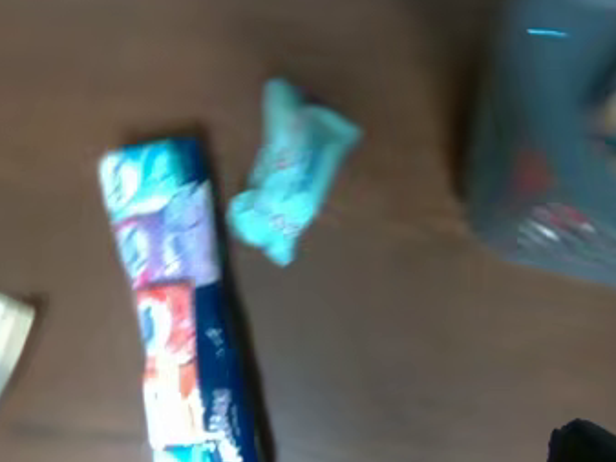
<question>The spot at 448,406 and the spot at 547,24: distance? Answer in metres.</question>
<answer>About 0.319 metres.</answer>
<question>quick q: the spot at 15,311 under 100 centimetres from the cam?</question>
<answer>Yep.</answer>
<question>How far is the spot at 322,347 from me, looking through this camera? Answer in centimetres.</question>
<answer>About 46.1 centimetres.</answer>
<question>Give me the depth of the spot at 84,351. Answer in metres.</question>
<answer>About 0.456 metres.</answer>
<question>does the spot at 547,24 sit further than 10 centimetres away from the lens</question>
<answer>Yep.</answer>
